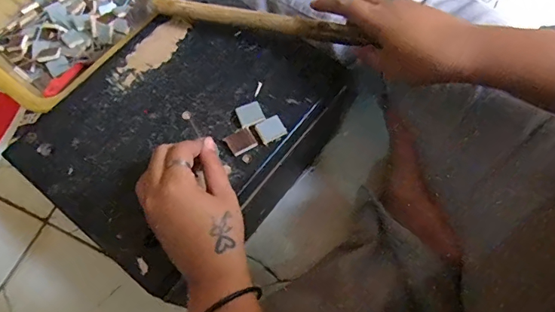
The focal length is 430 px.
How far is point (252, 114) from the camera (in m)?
0.402
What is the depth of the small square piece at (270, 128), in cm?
39.8
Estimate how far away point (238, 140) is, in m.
0.392
